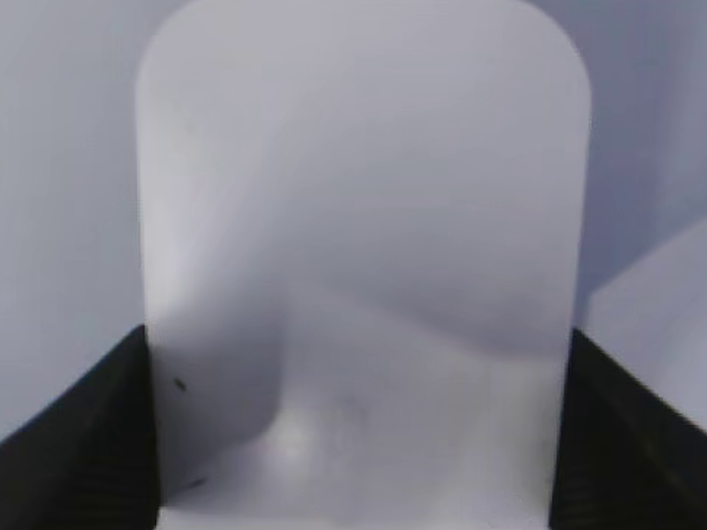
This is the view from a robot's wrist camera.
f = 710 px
**Question:** Find the depth of pixel (189, 362).
**Answer:** 105 millimetres

**Question:** How far does pixel (46, 142) lie from the point of view of this shot?
**Answer:** 139 millimetres

**Question:** Camera distance of pixel (142, 432)?
**Answer:** 101 millimetres

**Question:** Tell me the distance from the viewpoint to pixel (631, 356).
**Answer:** 150 millimetres

**Question:** Estimate the true distance between pixel (574, 402) and pixel (362, 485).
**Answer:** 35 millimetres

